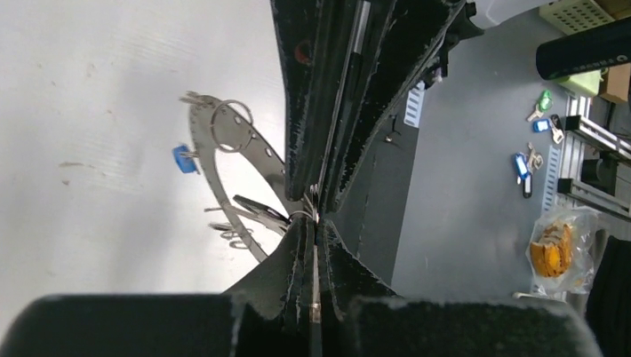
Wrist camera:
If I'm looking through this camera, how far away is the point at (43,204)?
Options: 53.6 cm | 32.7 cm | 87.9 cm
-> 32.7 cm
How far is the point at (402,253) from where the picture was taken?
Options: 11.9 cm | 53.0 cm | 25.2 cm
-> 53.0 cm
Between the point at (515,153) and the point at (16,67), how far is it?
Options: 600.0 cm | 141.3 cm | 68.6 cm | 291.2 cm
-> 68.6 cm
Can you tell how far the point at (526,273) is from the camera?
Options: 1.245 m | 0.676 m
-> 0.676 m
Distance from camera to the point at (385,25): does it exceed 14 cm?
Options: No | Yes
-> No
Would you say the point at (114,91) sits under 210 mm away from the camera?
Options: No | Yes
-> No
